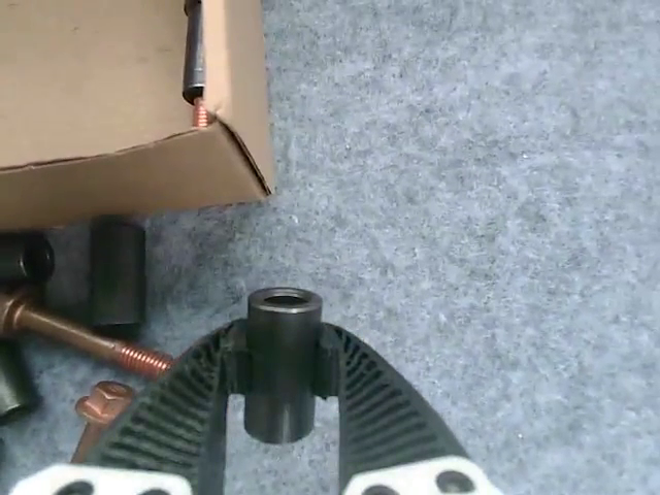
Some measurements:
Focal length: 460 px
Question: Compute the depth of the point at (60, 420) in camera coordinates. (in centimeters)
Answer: 16.7 cm.

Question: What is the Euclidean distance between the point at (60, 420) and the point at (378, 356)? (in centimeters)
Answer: 12.9 cm.

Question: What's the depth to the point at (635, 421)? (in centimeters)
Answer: 15.0 cm.

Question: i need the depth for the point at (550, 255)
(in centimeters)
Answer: 16.2 cm.

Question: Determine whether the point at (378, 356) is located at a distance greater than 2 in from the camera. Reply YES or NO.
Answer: YES.

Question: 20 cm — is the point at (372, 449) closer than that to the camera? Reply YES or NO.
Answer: YES.

